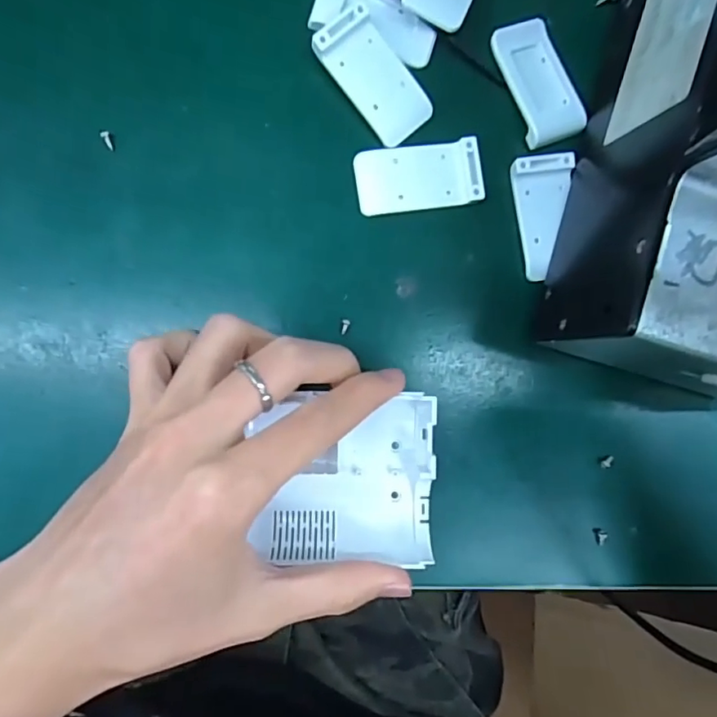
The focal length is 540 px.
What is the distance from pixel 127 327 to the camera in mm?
230

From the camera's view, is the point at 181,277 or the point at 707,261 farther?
the point at 181,277

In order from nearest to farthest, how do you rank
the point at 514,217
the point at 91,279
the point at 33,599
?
the point at 33,599
the point at 91,279
the point at 514,217

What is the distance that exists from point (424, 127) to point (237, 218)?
93 mm

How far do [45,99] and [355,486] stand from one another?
0.207 m

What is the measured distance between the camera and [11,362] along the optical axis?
22.3 centimetres

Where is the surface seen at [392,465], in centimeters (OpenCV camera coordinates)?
(1.4, 4.5, 23.0)

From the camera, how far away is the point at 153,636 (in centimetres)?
16.5

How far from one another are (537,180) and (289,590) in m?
0.203

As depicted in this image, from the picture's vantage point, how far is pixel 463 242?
0.249 metres

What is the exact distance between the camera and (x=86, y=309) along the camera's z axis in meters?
0.228

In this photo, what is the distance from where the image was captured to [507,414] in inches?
10.13

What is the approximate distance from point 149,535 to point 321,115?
7.20 inches

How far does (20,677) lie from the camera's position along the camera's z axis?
0.162 metres

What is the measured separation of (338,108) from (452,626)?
30.0cm

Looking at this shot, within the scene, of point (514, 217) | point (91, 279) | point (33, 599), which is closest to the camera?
point (33, 599)

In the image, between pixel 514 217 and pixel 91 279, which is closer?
pixel 91 279

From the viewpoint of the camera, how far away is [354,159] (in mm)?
240

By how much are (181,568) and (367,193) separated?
0.167 metres

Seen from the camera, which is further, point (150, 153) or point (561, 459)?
point (561, 459)

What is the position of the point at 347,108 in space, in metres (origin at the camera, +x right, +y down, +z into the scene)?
(-0.005, -0.109, 0.238)

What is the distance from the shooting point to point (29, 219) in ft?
0.741

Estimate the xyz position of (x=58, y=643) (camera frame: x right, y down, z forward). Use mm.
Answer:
(-90, 85, 163)
